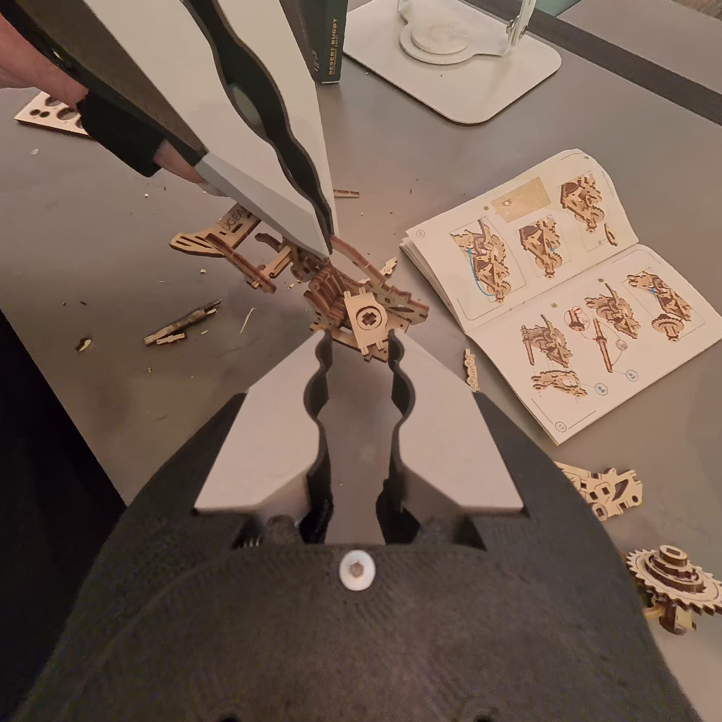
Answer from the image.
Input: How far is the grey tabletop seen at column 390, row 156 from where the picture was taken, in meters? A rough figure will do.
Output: 0.27 m
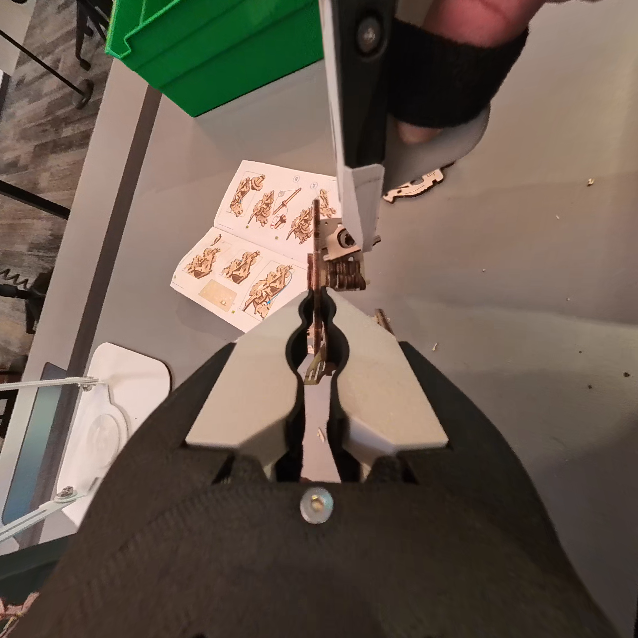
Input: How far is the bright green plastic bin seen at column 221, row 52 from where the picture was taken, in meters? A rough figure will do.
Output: 0.28 m
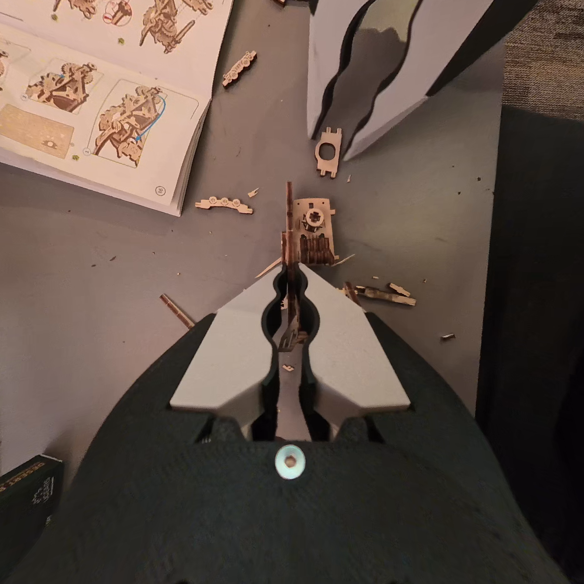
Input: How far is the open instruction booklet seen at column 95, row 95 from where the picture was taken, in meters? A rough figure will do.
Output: 0.16 m
